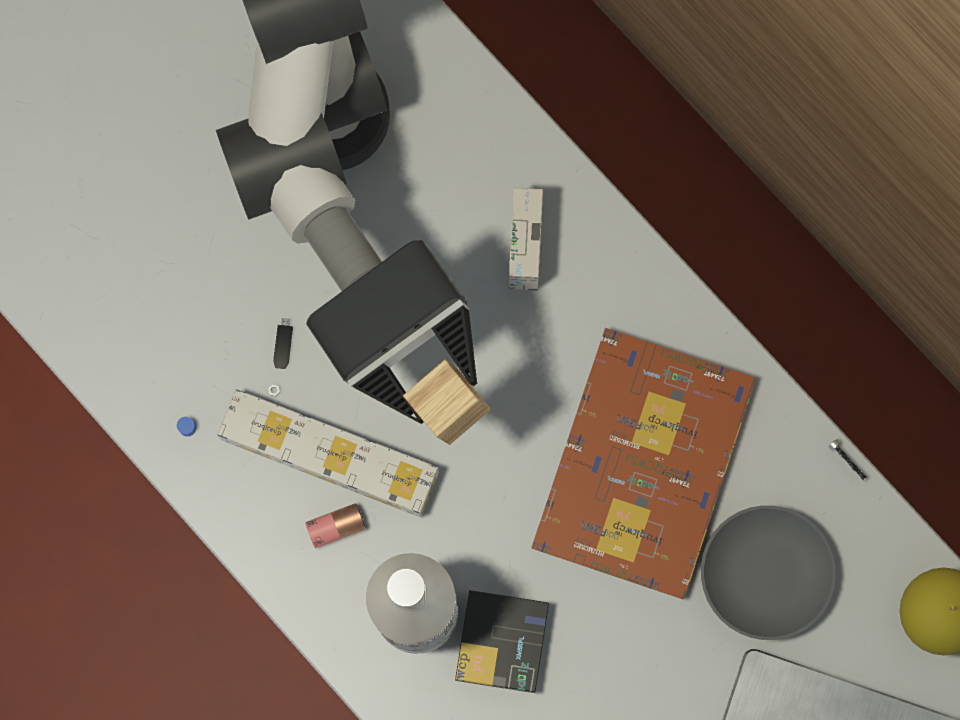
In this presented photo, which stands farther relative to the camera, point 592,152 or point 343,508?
point 592,152

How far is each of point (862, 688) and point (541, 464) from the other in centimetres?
35.7

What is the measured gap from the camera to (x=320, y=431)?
2.444 metres

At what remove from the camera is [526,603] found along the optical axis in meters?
2.430

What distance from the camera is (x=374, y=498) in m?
2.460

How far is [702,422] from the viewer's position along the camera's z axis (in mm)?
2465

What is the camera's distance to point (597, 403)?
246.8 centimetres

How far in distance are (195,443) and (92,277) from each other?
18.6 cm

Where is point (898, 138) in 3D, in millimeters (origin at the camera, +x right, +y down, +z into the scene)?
(410, -217, 2623)

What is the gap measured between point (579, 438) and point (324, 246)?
0.336 m

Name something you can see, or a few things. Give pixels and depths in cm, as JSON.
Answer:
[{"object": "box", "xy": [328, 453], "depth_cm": 244.1}, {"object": "battery", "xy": [335, 525], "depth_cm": 244.4}]

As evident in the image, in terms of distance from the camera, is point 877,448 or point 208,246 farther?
point 877,448

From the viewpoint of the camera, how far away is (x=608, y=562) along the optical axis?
2445 mm

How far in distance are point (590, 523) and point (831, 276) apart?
32.48 inches

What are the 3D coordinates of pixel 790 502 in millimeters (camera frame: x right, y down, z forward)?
(286, 131, 2471)

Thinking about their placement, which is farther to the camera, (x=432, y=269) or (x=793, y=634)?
(x=793, y=634)

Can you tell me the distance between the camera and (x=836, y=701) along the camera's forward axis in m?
2.430

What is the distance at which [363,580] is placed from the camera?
8.077 ft
